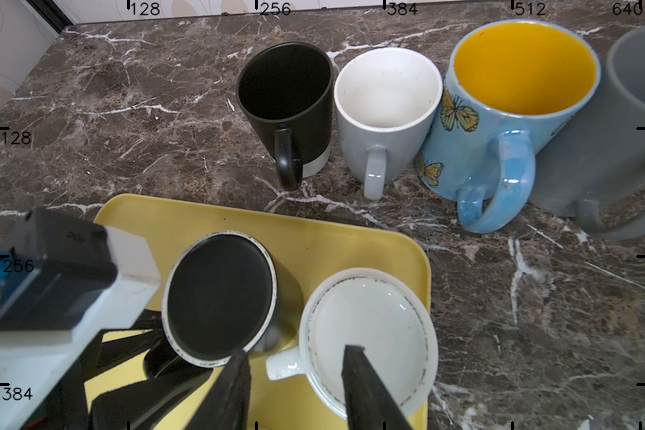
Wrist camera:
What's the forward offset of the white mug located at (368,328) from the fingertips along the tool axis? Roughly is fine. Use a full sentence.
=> The forward offset of the white mug located at (368,328) from the gripper's fingertips along the gripper's pointing direction is 5 cm.
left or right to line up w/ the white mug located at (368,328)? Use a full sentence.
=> Horizontally, the white mug located at (368,328) is offset from the gripper to the right.
